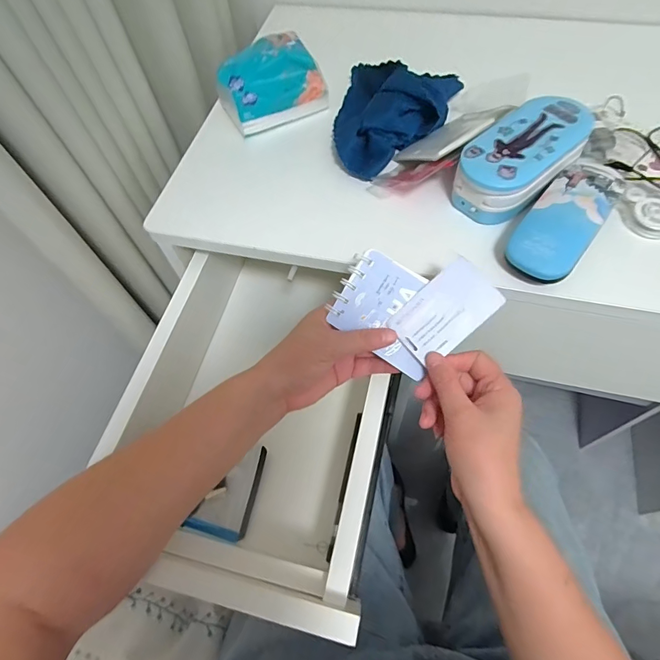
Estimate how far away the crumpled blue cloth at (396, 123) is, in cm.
48.3
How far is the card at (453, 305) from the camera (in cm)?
34.8
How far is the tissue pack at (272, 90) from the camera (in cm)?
51.6
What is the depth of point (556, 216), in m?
0.380
